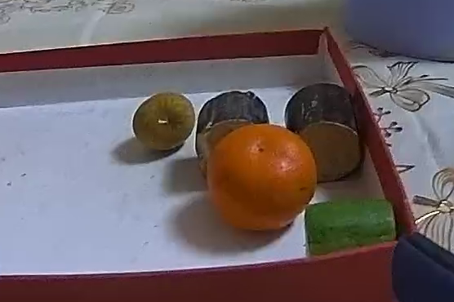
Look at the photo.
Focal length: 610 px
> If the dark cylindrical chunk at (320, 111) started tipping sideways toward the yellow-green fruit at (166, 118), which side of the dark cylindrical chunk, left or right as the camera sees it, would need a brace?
left
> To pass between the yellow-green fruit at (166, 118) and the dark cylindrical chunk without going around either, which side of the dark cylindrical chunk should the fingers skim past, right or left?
left
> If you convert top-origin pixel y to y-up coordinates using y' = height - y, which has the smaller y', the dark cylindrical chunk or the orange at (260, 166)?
the orange
